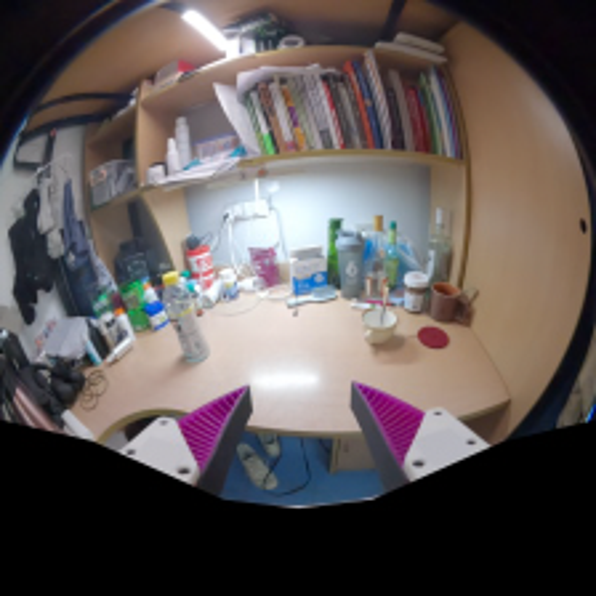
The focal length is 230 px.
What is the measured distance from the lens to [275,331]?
0.66 meters

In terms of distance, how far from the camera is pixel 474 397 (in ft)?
1.17

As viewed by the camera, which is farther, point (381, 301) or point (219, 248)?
point (219, 248)

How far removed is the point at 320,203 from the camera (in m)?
0.92

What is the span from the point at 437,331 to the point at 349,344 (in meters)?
0.26

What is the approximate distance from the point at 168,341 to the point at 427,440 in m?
0.73

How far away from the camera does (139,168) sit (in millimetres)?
535

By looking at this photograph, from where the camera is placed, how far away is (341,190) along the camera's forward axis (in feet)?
2.88

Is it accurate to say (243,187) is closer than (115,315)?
No

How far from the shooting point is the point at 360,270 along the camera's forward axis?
2.424ft

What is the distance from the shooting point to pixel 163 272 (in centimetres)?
85.3

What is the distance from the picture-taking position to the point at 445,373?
442 millimetres

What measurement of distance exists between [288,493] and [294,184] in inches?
54.80

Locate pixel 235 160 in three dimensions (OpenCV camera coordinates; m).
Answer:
(-0.159, -0.337, 0.490)

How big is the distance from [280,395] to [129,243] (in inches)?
34.36

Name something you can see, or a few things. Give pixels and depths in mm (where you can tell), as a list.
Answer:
- clear plastic bottle (187, 323)
- bookshelf (333, 113): 471 mm
- light wooden desk (294, 355): 564 mm
- blue floor (294, 458): 970 mm

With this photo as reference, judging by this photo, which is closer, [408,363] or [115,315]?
[408,363]

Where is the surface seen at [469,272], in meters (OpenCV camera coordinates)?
(0.519, -0.073, 0.565)
